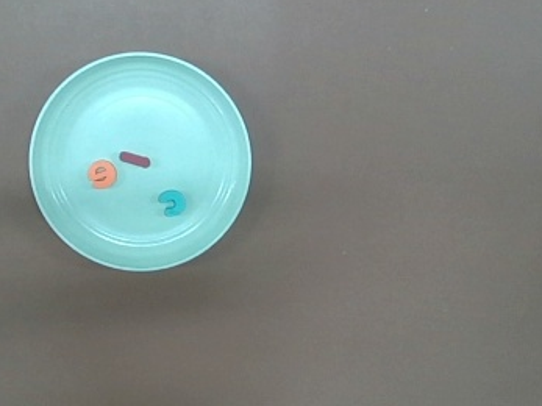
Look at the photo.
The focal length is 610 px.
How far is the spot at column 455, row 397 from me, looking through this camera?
69.6 cm
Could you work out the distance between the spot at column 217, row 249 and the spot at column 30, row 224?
18.0 cm
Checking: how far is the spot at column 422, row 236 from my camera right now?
64.2 cm
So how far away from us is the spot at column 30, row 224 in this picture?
54.4 cm
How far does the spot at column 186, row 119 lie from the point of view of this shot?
55.2 cm
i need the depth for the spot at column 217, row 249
59.3 cm
